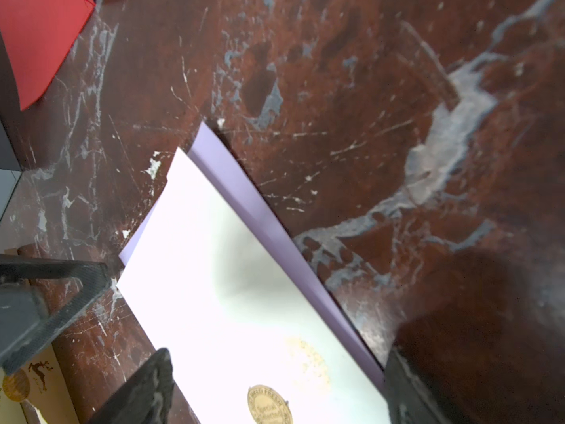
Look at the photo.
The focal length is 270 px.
Am I supposed to move up or down in my camera frame to point at the lavender sheet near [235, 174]?
Answer:
up
Describe the move, relative to the hand, that would put the fingertips at the round gold seal.
Answer:
left by 0.4 cm, down by 5.0 cm, forward by 0.9 cm
Which way is the lavender sheet from the fingertips, left or right, and how far?
Answer:
left by 1.9 cm
